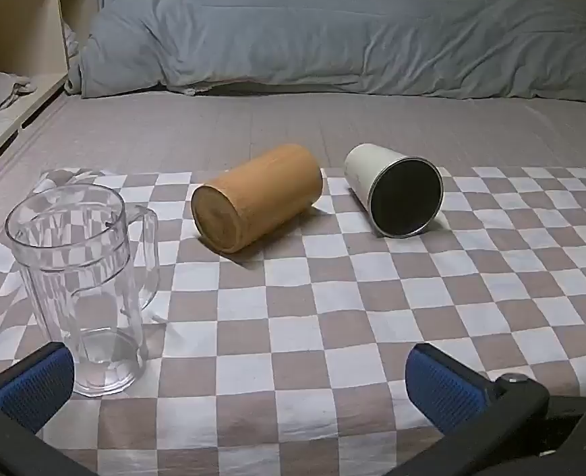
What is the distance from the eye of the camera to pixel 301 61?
3.553 ft

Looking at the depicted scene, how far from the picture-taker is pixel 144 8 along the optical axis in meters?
1.028

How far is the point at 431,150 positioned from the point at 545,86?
554mm

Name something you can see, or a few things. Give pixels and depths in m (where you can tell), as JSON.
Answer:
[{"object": "checkered cloth", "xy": [274, 331], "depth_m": 0.387}, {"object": "grey duvet", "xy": [375, 21], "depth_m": 1.110}, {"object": "bamboo-coloured cup", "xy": [255, 197], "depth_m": 0.451}, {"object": "clear handled mug", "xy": [83, 276]}]

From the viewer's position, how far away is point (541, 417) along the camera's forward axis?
87mm

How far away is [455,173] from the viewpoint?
2.031ft

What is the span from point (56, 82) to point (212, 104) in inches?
14.85

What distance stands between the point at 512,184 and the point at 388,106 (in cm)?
52.4

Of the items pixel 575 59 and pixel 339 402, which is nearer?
pixel 339 402

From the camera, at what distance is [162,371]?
34.6 cm

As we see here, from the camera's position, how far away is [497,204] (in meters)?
0.560

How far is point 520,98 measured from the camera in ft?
3.821

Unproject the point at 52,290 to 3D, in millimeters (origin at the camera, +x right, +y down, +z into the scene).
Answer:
(-139, 32, 268)

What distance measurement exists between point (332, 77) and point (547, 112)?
1.752 ft

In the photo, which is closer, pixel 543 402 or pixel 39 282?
pixel 543 402

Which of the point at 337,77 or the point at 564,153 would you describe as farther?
the point at 337,77

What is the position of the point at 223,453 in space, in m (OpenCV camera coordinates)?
(-0.043, 0.141, 0.305)

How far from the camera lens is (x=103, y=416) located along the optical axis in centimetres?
31.0
